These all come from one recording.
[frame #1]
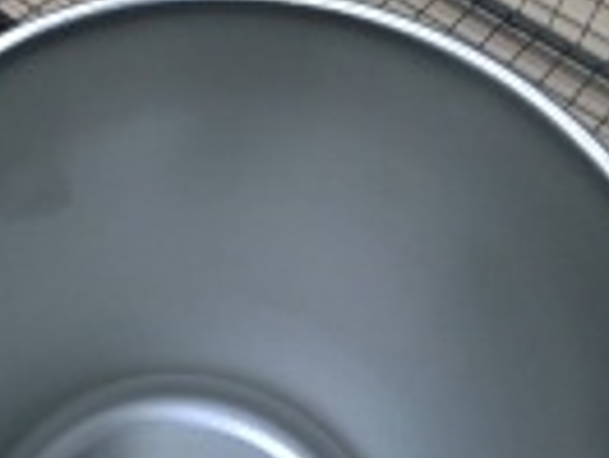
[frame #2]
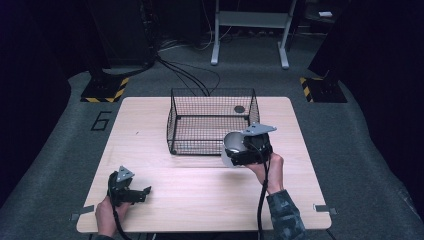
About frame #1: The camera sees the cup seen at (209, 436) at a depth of one hundred twenty-one millimetres.
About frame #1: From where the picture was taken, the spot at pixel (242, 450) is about one hundred twenty-one millimetres away.
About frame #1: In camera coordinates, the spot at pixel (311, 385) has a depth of one hundred twenty-one millimetres.
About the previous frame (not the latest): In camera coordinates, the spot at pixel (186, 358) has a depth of one hundred twenty-one millimetres.
